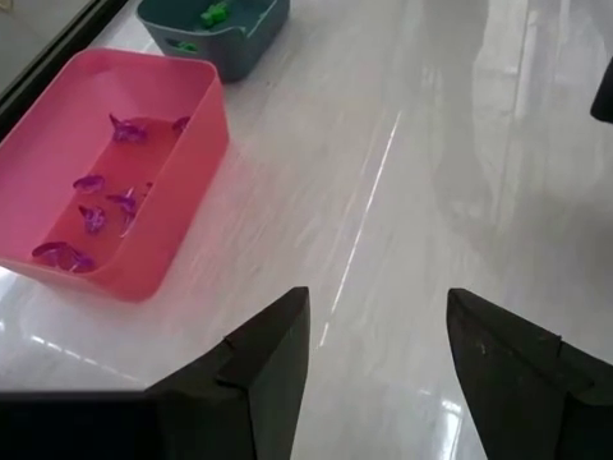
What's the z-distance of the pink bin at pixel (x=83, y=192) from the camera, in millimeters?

354 millimeters

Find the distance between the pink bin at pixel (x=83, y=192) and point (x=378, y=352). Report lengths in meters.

0.269 meters

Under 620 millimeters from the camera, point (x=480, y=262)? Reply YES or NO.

YES

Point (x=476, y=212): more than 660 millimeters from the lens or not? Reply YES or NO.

NO

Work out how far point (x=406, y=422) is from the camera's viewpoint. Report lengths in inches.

9.5 inches

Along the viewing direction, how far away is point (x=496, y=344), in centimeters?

7.5 centimeters

